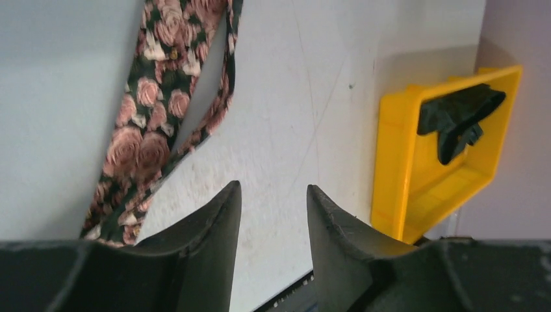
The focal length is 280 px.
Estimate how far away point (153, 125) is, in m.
0.22
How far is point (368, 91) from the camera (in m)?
0.37
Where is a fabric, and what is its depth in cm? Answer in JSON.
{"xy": [179, 26], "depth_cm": 21.3}
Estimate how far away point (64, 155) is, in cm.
19.4
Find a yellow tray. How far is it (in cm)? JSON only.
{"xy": [422, 188], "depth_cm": 54.3}
